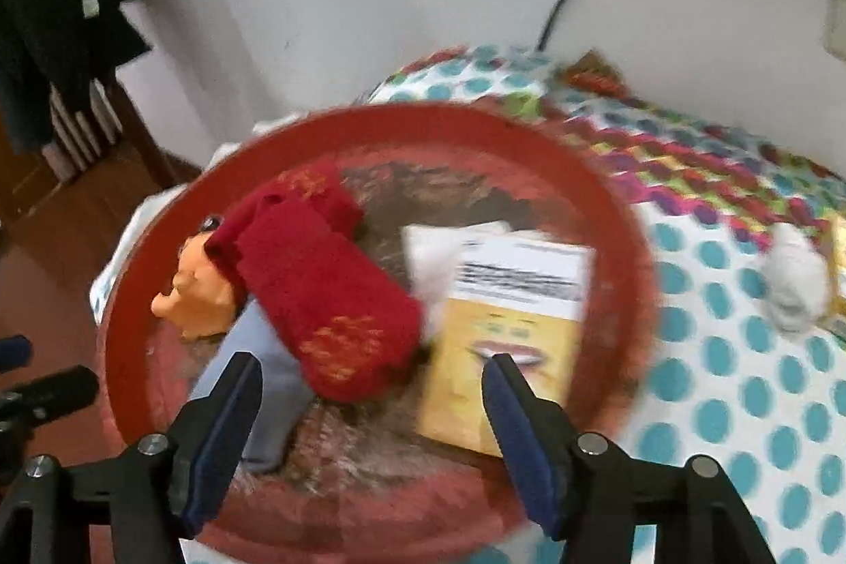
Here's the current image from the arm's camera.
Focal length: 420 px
[request] narrower than 28 millimeters, the red sock seen at (351,329)?
1: No 2: Yes
[reply] 1
